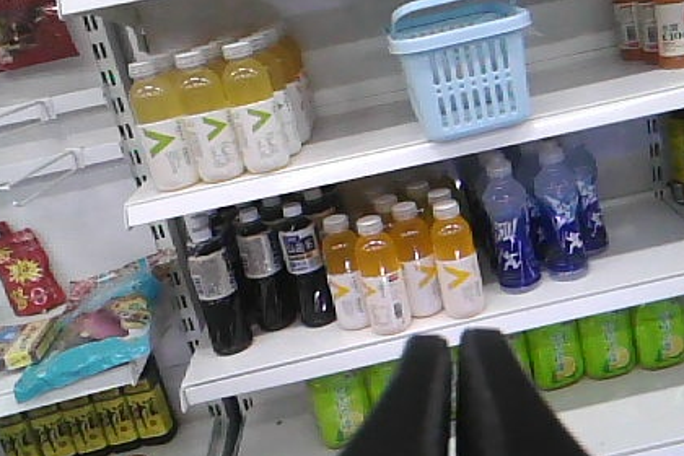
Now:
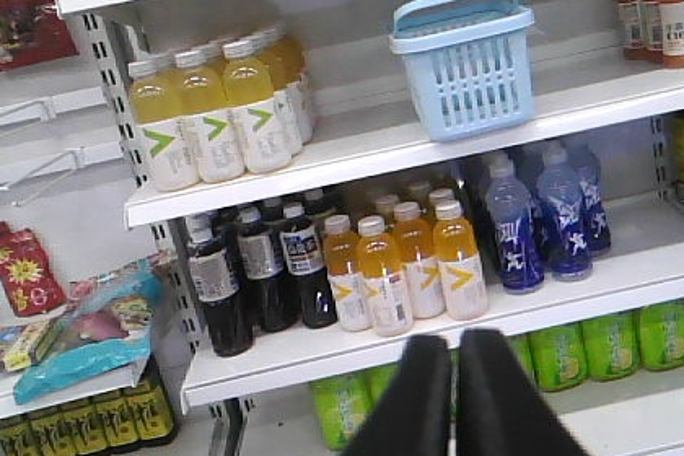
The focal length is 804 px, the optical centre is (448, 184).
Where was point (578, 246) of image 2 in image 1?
[575, 245]
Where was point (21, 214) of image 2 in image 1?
[22, 214]
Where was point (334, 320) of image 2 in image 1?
[332, 318]
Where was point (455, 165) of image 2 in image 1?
[452, 165]
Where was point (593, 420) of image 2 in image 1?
[590, 418]
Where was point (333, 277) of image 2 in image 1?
[331, 276]
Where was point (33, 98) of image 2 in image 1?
[33, 99]
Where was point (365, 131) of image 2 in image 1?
[363, 131]
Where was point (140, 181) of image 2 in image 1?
[140, 181]
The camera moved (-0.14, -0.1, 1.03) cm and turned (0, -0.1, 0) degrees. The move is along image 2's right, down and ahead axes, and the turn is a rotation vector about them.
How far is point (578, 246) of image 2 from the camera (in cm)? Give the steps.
In image 1: (575, 245)
Lens distortion: small
Without the rotation = (575, 245) rotated by (0, 0.1, 0) degrees = (576, 245)
Parallax in x = 576 - 578 = -2 px, too small to triangulate
Depth ≈ 130.2 cm
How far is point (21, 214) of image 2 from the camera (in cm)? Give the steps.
In image 1: (22, 214)
Lens distortion: small
Without the rotation = (22, 214) rotated by (0, 0.1, 0) degrees = (24, 214)
Parallax in x = 24 - 21 = 3 px, too small to triangulate
Depth ≈ 145.0 cm
